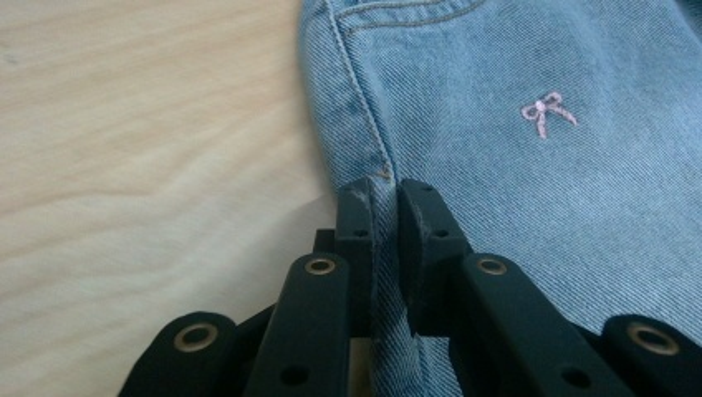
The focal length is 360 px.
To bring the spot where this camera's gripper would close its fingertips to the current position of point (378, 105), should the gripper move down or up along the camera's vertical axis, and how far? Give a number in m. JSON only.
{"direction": "up", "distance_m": 0.039}

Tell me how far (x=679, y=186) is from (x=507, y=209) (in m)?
0.076

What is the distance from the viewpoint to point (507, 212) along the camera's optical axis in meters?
0.117

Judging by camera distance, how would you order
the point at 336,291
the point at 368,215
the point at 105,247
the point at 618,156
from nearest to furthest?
the point at 336,291, the point at 368,215, the point at 105,247, the point at 618,156

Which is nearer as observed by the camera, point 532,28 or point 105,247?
point 105,247

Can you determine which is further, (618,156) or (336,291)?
(618,156)

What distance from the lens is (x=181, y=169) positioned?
4.70 inches

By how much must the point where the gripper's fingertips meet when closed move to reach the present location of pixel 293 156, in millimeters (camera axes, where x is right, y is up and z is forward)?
(-29, 22, 11)

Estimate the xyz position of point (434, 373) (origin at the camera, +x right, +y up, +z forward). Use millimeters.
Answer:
(21, -43, 89)

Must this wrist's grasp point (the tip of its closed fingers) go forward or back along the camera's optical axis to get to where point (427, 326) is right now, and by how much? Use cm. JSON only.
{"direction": "back", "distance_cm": 3.1}

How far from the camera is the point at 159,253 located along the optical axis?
10.8cm

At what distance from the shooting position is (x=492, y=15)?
15.4cm

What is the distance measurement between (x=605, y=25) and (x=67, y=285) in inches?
9.21

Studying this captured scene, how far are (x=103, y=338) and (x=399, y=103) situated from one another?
0.115 metres

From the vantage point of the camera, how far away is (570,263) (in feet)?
0.370

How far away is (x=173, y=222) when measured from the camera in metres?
0.113

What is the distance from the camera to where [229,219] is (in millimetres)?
114

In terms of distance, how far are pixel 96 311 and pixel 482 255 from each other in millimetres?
105

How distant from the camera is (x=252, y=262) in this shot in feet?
0.361

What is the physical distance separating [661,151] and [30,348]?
0.221 m

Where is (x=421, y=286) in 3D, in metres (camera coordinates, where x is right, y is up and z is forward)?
(0.016, -0.019, 0.079)

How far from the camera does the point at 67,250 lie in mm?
106

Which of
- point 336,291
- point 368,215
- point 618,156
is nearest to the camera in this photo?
point 336,291

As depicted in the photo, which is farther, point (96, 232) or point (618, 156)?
point (618, 156)

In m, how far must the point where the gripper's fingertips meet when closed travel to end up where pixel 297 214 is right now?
0.027

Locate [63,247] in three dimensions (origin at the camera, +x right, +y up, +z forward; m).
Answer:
(-0.086, -0.014, 0.107)

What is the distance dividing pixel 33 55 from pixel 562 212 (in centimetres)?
19.7
